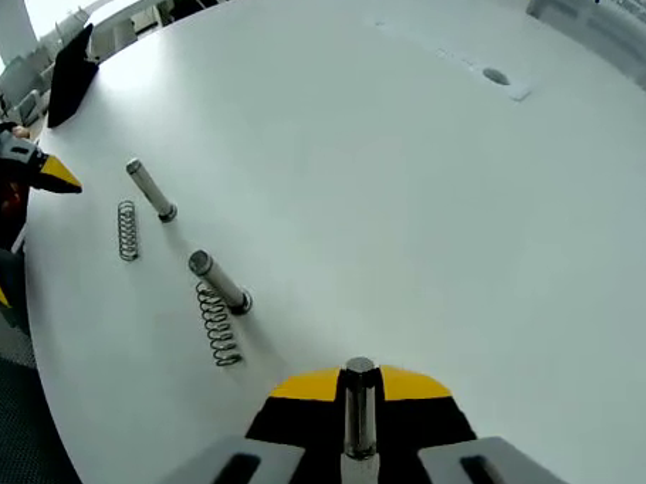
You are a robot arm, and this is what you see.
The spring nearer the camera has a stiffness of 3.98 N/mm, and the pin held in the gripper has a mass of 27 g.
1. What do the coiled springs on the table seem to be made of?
Metal wire
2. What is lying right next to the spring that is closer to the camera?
A cylindrical metal pin is right next to the closer spring.
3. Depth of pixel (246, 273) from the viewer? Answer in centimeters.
18.7
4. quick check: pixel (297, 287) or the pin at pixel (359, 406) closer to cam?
pin at pixel (359, 406)
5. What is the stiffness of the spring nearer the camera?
3.98 N/mm
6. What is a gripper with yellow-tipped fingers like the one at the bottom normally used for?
It is used for grasping and holding objects so they can be picked up and moved.
